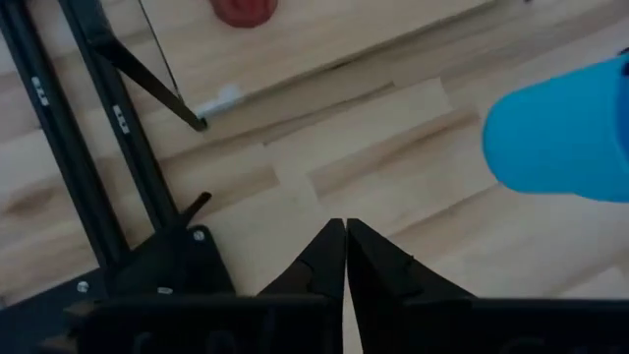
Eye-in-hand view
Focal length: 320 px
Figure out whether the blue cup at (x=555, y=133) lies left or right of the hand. Right, no doubt.
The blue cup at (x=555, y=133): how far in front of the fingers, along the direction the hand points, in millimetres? Around 99mm forward.
